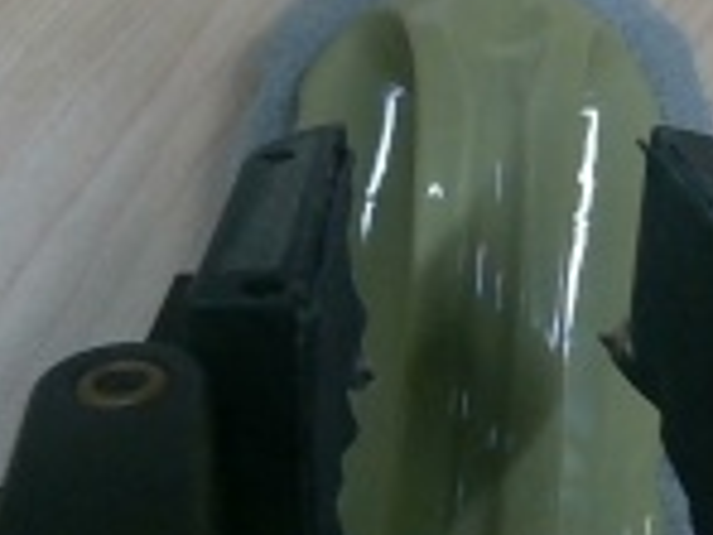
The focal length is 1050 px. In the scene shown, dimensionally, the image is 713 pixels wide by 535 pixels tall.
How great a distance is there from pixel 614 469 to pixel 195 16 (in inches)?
4.48

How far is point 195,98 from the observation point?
0.195m

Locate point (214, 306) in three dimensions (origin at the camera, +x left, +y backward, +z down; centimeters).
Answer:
(1.0, -7.8, 0.3)

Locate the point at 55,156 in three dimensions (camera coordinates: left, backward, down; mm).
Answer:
(55, -194, -21)

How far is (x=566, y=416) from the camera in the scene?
0.140m

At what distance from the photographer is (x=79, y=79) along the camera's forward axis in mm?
196

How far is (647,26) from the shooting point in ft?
0.592

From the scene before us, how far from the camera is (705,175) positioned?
9.3 cm

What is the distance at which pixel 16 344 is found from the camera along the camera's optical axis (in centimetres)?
18.9

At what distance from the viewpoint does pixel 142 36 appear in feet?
0.648

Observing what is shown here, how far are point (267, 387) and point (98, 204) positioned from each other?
0.123 meters

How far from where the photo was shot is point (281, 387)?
0.078 m

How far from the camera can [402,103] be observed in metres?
0.149

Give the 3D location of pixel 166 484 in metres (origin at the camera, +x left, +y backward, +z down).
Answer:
(0.011, -0.065, 0.013)
